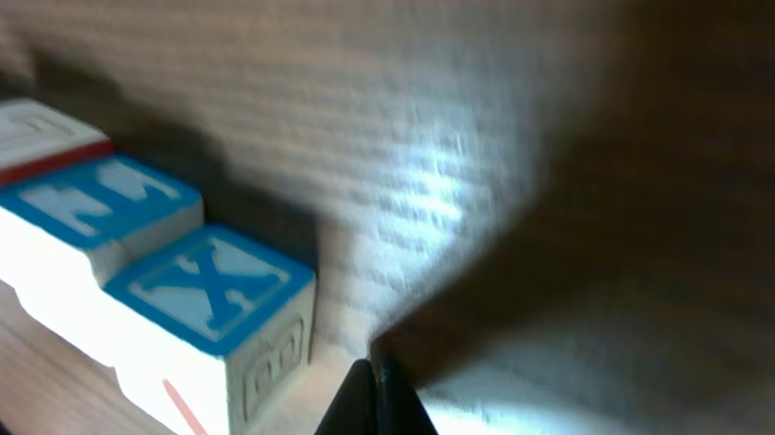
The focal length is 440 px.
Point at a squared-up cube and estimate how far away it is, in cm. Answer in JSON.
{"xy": [222, 292], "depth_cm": 8.3}
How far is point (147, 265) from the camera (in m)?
0.09
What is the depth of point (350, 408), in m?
0.07
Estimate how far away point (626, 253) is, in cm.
6.2
